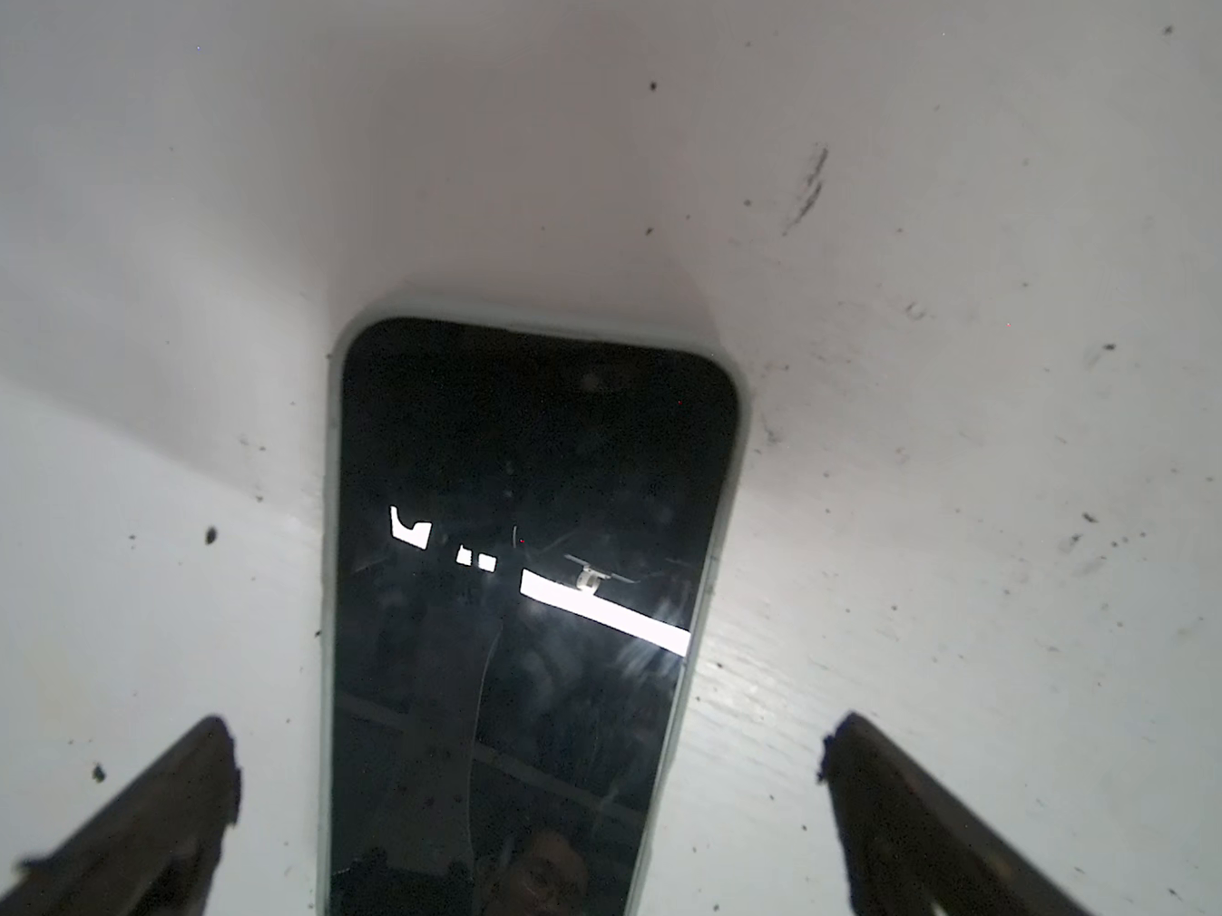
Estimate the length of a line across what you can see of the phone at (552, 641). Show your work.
Physical span: about 7.9 cm
Edge pixels: (331, 630), (693, 649)
Span in pixels = sqrt((693 - 331)^2 + (649 - 630)^2) = 362 px
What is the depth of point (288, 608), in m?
0.13
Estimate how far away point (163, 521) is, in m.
0.12
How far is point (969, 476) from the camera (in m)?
0.12
